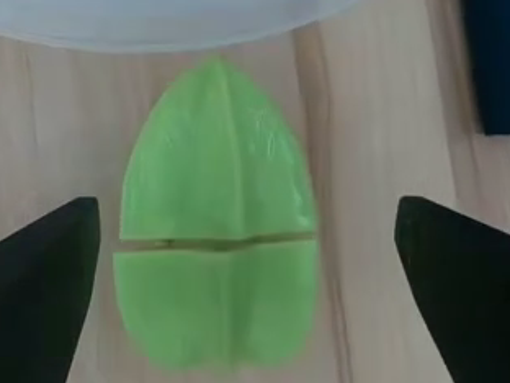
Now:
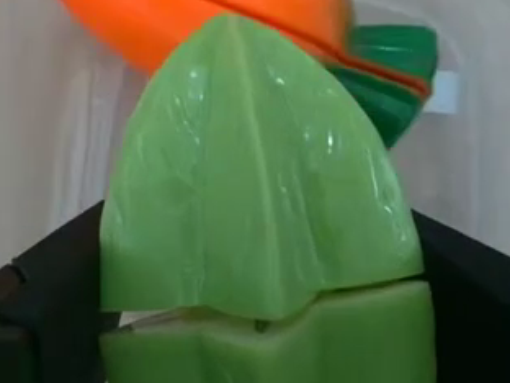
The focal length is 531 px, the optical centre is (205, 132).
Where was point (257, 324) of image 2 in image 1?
moved
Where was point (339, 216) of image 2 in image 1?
moved
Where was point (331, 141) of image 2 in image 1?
moved
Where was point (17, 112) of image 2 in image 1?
out of view
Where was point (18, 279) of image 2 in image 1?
on the gripper
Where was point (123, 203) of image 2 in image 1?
moved
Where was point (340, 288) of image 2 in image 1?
moved
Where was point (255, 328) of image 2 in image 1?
moved
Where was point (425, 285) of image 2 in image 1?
on the gripper
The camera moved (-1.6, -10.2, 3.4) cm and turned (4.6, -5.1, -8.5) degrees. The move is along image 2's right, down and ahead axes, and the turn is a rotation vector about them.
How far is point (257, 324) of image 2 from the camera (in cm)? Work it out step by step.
Match in image 1: it moved, so can't triangulate
Depth ≈ 7.5 cm
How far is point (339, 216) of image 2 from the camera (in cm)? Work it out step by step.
Match in image 1: it moved, so can't triangulate
Depth ≈ 7.9 cm
